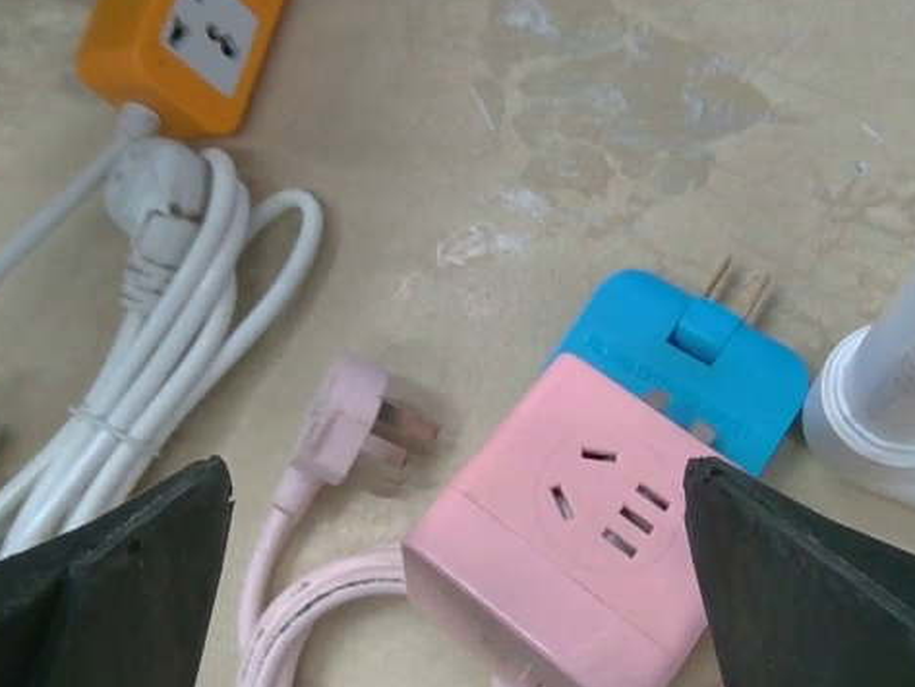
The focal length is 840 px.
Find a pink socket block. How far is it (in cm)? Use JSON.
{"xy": [546, 558], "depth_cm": 16.9}
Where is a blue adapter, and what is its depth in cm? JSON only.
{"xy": [672, 345], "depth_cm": 23.5}
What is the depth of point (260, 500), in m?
0.266
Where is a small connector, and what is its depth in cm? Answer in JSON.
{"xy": [364, 428], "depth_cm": 23.2}
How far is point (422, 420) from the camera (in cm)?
25.1
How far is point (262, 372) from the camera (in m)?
0.279
